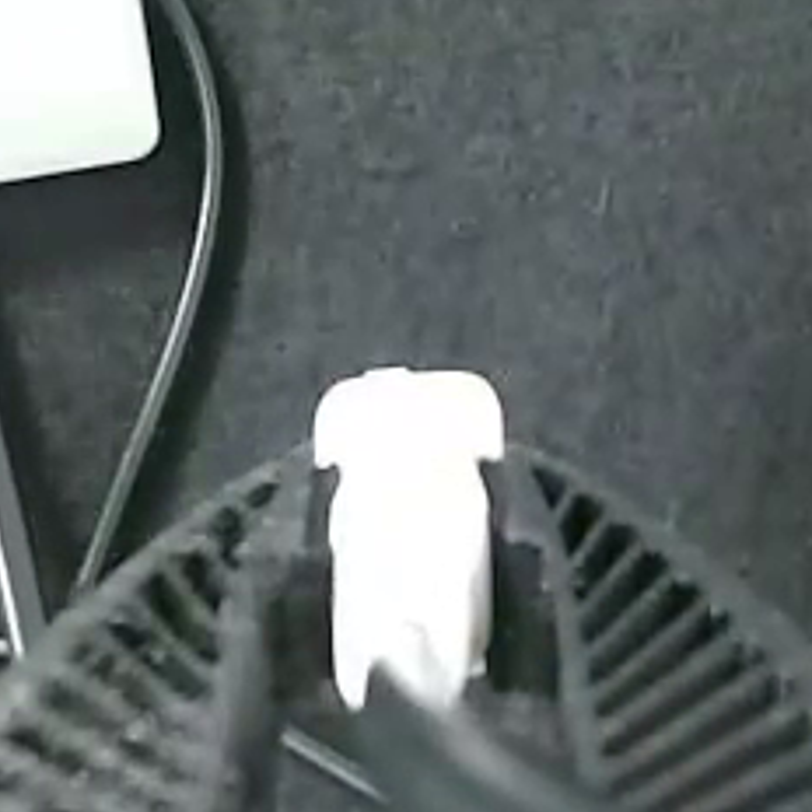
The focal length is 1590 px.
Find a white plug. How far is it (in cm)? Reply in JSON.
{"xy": [407, 453], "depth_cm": 12.9}
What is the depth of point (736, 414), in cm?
18.6
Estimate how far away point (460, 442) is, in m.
0.131
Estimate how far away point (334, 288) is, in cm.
19.8
